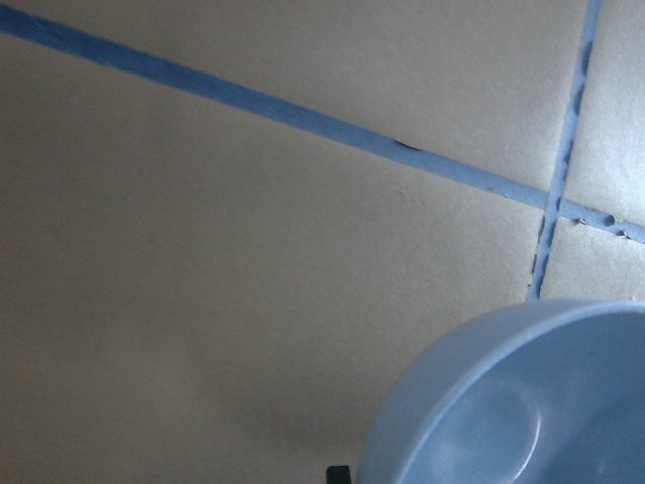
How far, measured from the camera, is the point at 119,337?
0.595ft

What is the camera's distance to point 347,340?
21.7 centimetres

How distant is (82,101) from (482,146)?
0.183 metres

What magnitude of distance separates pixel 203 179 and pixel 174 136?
20mm

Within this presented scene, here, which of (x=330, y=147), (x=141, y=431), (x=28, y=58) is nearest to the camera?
(x=28, y=58)

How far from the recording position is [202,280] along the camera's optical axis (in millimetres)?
192

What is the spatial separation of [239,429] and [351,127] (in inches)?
5.55

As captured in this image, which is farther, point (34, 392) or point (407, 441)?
point (34, 392)

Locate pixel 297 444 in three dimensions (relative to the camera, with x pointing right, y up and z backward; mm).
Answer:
(-11, -89, -210)

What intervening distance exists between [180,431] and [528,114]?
0.752 feet

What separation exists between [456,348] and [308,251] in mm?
79

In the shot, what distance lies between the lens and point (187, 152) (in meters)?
0.187

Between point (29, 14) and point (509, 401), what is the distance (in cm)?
22.9

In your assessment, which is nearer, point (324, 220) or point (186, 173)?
point (186, 173)

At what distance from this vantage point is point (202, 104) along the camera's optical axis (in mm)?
188

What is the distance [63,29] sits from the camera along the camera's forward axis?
0.554ft

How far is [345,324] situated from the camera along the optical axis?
0.709 ft

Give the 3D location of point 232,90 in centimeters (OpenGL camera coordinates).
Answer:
(-3.7, 6.3, -19.2)

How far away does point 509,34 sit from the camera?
24.3 cm

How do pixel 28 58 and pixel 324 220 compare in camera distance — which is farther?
pixel 324 220

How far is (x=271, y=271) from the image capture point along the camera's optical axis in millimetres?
202

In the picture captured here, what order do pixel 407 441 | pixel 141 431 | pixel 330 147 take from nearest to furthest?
pixel 407 441 → pixel 141 431 → pixel 330 147

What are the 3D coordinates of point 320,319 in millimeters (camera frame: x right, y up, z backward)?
(-1, -34, -212)
